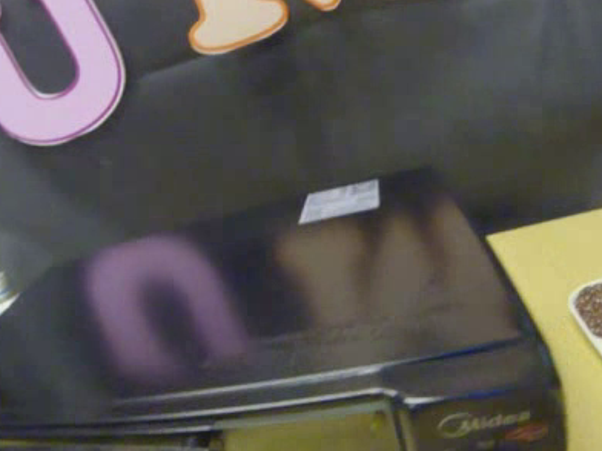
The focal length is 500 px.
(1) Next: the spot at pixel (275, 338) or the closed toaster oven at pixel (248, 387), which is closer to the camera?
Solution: the closed toaster oven at pixel (248, 387)
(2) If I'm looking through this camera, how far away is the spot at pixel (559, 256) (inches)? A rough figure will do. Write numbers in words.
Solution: twenty inches
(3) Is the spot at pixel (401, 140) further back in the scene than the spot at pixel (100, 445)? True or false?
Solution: true
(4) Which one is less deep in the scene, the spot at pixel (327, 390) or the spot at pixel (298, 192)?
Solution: the spot at pixel (327, 390)
